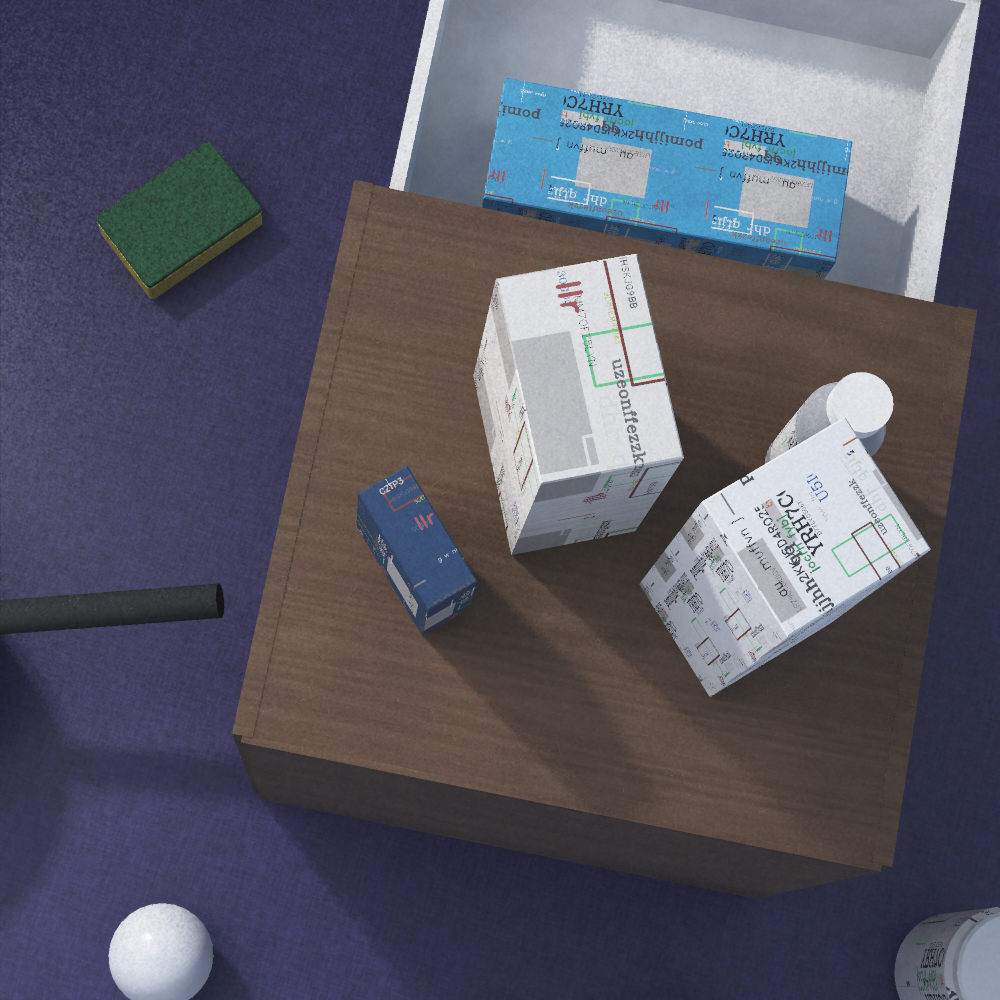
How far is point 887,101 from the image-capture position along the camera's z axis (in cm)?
139.7

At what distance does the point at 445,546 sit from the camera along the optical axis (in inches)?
44.05

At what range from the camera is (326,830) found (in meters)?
1.520

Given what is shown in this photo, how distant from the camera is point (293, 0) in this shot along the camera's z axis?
1644 mm

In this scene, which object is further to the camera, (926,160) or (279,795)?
(279,795)

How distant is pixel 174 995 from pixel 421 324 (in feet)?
1.606

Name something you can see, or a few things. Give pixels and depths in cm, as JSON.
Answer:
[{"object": "sponge", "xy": [180, 220], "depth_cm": 156.8}]

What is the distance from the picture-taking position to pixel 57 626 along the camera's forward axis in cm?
141.5

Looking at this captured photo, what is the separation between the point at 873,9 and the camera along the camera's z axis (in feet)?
4.451

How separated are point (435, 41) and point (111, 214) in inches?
14.16

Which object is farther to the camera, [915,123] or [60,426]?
[60,426]

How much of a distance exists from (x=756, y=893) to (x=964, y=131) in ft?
1.913

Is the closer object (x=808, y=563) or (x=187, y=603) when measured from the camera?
(x=808, y=563)

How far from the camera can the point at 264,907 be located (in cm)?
150.6

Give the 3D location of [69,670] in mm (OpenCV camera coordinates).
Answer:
(-291, 115, 1530)

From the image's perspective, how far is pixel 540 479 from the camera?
3.403 feet

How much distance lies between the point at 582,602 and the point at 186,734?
426mm

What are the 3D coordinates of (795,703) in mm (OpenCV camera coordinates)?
(156, 108, 1199)
